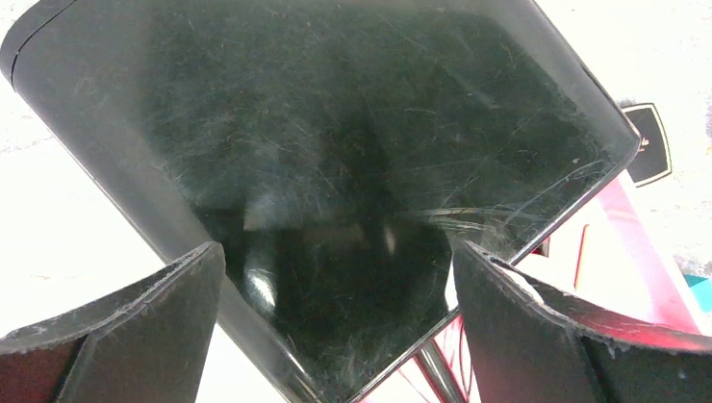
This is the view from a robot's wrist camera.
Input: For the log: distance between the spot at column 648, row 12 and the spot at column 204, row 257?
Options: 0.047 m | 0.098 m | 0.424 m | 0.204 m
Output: 0.424 m
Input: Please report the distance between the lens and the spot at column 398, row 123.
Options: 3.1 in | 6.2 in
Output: 6.2 in
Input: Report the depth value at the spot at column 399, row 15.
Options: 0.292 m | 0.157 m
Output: 0.157 m
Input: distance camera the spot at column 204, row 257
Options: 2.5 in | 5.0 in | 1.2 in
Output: 5.0 in
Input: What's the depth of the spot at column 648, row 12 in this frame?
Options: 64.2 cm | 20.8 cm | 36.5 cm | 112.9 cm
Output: 36.5 cm
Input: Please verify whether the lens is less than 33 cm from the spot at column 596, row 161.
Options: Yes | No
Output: Yes
